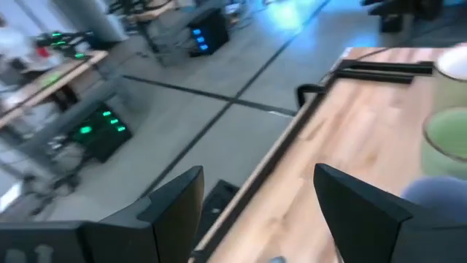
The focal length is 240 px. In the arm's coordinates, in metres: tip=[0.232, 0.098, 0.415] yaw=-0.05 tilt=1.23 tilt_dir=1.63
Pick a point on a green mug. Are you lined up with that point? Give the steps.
Green mug: at (445, 125)
Spot straight below the gripper: below the picture
Error right in the picture: about 0.220 m
Error up in the picture: about 0.169 m
Picture right, in the arm's axes = (cos(yaw), sin(yaw)) = (cos(-0.05), sin(-0.05)) = (0.999, -0.050)
Picture up, in the arm's axes = (-sin(yaw), cos(yaw)) = (0.050, 0.999)
Move = error right * picture right + error up * picture up = 0.220 * (0.999, -0.050) + 0.169 * (0.050, 0.999) = (0.228, 0.158) m
Target = tip + move = (0.232, 0.098) + (0.228, 0.158) = (0.460, 0.256) m
Length of the move = sqrt(0.228^2 + 0.158^2) = 0.277 m
Lined up (within 0.02 m)? 0.277 >= 0.02, so no
